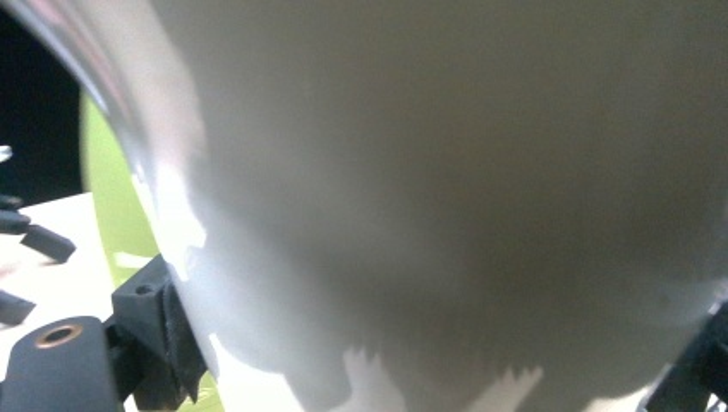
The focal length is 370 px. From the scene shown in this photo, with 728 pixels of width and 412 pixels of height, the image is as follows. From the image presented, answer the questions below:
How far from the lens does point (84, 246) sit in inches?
15.26

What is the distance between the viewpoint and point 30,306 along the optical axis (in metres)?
0.290

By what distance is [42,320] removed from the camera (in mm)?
299

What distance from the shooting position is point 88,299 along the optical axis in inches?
12.69

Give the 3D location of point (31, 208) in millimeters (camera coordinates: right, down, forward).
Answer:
(-399, 3, 446)

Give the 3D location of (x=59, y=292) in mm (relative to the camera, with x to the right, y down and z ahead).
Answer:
(-268, 77, 327)

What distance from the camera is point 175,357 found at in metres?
0.067

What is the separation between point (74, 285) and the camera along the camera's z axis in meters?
0.337

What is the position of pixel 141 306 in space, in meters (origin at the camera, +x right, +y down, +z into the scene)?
(-0.038, 0.017, 0.063)

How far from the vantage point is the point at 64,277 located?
345 mm

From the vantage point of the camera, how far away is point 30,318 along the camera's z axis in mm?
300

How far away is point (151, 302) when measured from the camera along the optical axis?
0.063 metres
